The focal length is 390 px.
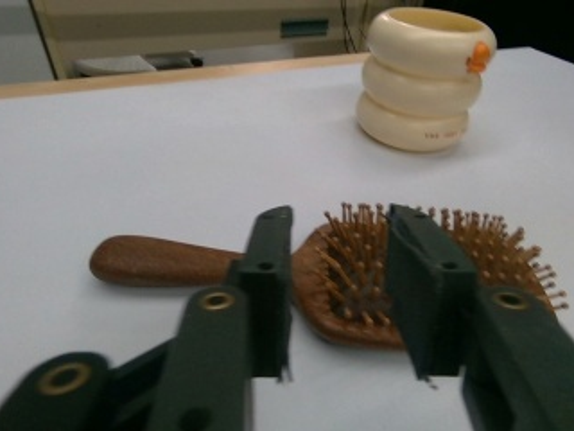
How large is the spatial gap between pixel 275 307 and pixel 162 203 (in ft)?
0.681

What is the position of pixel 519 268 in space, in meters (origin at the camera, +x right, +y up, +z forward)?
(0.119, -0.027, 0.194)

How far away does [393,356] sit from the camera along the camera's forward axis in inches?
7.28

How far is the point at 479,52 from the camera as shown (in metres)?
0.279

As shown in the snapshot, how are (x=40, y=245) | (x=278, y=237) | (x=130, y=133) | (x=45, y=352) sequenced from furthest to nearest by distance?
(x=130, y=133), (x=40, y=245), (x=45, y=352), (x=278, y=237)

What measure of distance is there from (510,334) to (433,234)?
1.30 inches

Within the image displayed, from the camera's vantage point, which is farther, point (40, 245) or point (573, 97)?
point (573, 97)

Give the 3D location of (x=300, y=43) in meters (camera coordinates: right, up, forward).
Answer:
(0.056, 0.702, 1.589)

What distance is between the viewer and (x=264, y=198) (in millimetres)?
277

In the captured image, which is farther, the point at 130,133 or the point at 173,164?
the point at 130,133

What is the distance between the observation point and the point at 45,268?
21.8cm

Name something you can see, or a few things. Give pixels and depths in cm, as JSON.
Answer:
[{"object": "hairbrush", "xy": [350, 270], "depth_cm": 19.2}]

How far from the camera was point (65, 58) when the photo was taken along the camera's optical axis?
1.274m

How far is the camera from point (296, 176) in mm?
301

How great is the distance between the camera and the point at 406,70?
0.300 m

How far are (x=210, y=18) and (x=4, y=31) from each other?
2.035 ft

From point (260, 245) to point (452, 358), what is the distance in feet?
0.152

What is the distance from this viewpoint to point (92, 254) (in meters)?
0.208
